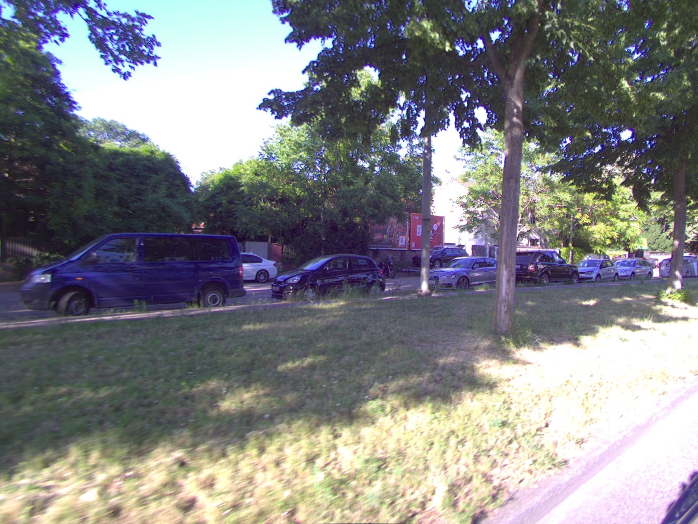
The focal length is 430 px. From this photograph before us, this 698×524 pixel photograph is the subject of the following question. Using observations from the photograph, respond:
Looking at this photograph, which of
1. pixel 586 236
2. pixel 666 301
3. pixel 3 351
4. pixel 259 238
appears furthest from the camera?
pixel 586 236

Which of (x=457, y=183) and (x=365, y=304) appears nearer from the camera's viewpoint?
(x=365, y=304)

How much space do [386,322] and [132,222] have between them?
17711mm

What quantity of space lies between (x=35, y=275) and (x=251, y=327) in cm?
578

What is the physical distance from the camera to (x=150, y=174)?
23.6 m

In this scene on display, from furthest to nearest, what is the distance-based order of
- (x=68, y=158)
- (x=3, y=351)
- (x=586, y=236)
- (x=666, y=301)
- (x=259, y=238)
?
(x=586, y=236), (x=259, y=238), (x=68, y=158), (x=666, y=301), (x=3, y=351)

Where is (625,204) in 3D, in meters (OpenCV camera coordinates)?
(30.40, -6.06, 46.36)

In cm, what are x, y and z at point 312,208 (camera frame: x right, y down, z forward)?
(-245, -348, 2940)

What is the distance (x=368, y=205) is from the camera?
906 inches

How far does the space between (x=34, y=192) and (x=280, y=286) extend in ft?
38.3

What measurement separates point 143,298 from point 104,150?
17.1 meters

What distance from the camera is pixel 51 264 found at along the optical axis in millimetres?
9627

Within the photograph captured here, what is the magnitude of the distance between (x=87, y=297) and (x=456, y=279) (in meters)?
12.2

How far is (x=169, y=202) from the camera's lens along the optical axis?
2157 centimetres

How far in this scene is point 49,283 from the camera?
932 centimetres

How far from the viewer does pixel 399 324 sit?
7337mm

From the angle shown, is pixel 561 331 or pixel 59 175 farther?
pixel 59 175

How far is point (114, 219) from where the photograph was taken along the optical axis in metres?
21.3

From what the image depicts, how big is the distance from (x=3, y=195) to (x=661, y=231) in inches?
3263

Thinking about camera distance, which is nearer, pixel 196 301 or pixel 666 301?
pixel 196 301

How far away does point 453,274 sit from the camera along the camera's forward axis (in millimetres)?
16836

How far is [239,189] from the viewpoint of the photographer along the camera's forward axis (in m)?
24.2

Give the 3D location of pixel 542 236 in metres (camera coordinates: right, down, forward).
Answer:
(23.87, -3.04, 52.49)
